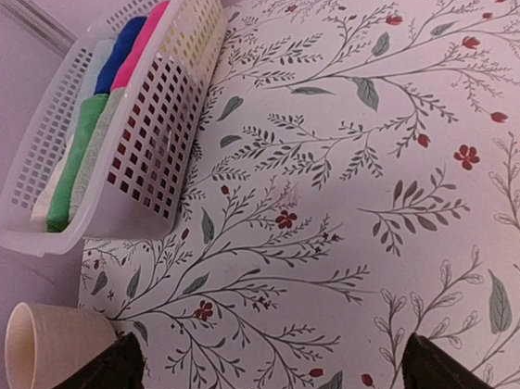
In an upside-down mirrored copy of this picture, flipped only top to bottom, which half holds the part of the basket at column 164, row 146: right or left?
left
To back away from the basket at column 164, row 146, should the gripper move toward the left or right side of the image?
right
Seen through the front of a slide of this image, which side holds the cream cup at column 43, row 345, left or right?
left
